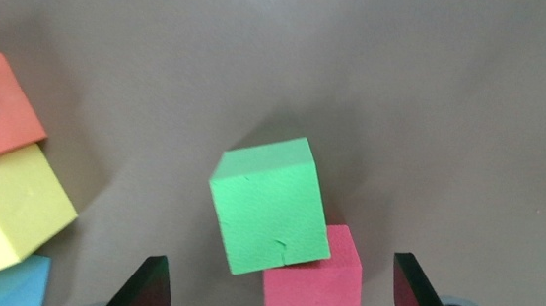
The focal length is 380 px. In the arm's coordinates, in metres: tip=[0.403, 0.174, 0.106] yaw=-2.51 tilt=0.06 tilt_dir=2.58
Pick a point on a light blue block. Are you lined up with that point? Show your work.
Light blue block: pixel (16, 287)
Going straight down, the gripper lands at: (284, 212)
Error right in the picture ≈ -0.177 m
Error up in the picture ≈ -0.060 m
Picture right, in the arm's axes = (cos(yaw), sin(yaw)) = (cos(-2.51), sin(-2.51)) = (-0.807, -0.590)
Picture up, in the arm's axes = (-sin(yaw), cos(yaw)) = (0.590, -0.807)
Move = error right × picture right + error up × picture up = -0.177 × (-0.807, -0.590) + (-0.060) × (0.590, -0.807) = (0.107, 0.153) m
New position = tip + move = (0.403, 0.174) + (0.107, 0.153) = (0.510, 0.327) m
Length of the move = √(0.107² + 0.153²) = 0.187 m
Lined up (within 0.02 m)? 0.187 ≥ 0.02, so no
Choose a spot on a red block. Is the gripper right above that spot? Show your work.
Red block: pixel (16, 128)
Going straight down, the gripper lands at: (284, 212)
Error right in the picture ≈ -0.170 m
Error up in the picture ≈ 0.044 m
Picture right, in the arm's axes = (cos(yaw), sin(yaw)) = (cos(-2.51), sin(-2.51)) = (-0.807, -0.590)
Picture up, in the arm's axes = (-sin(yaw), cos(yaw)) = (0.590, -0.807)
Move = error right × picture right + error up × picture up = -0.170 × (-0.807, -0.590) + 0.044 × (0.590, -0.807) = (0.163, 0.065) m
New position = tip + move = (0.403, 0.174) + (0.163, 0.065) = (0.566, 0.239) m
Length of the move = √(0.163² + 0.065²) = 0.175 m
Lined up (within 0.02 m)? 0.175 ≥ 0.02, so no
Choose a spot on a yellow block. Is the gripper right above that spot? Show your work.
Yellow block: pixel (32, 209)
Going straight down, the gripper lands at: (284, 212)
Error right in the picture ≈ -0.161 m
Error up in the picture ≈ -0.006 m
Picture right, in the arm's axes = (cos(yaw), sin(yaw)) = (cos(-2.51), sin(-2.51)) = (-0.807, -0.590)
Picture up, in the arm's axes = (-sin(yaw), cos(yaw)) = (0.590, -0.807)
Move = error right × picture right + error up × picture up = -0.161 × (-0.807, -0.590) + (-0.006) × (0.590, -0.807) = (0.126, 0.100) m
New position = tip + move = (0.403, 0.174) + (0.126, 0.100) = (0.529, 0.274) m
Length of the move = √(0.126² + 0.100²) = 0.161 m
Lined up (within 0.02 m)? 0.161 ≥ 0.02, so no
